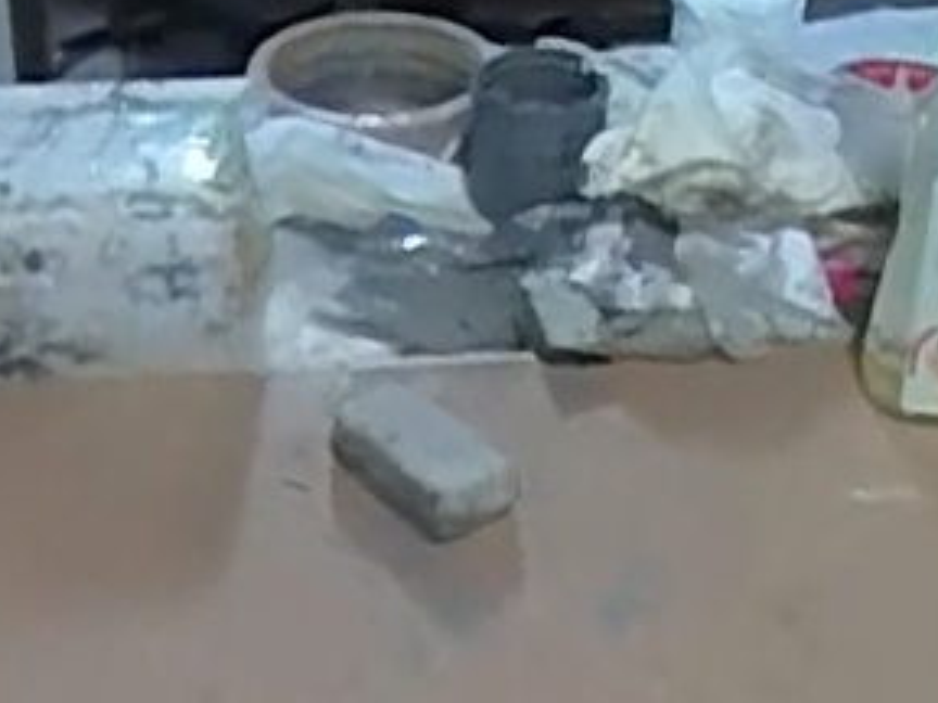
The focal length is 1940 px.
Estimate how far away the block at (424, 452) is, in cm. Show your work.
Edge pixels: (345, 394), (499, 518)
True span: about 7.7 cm
Span in the image = sqrt((499 - 345)^2 + (518 - 394)^2) = 198 px
Depth = focal length * true span / span in the image = 1940 * 7.7 / 198 = 75.4 cm
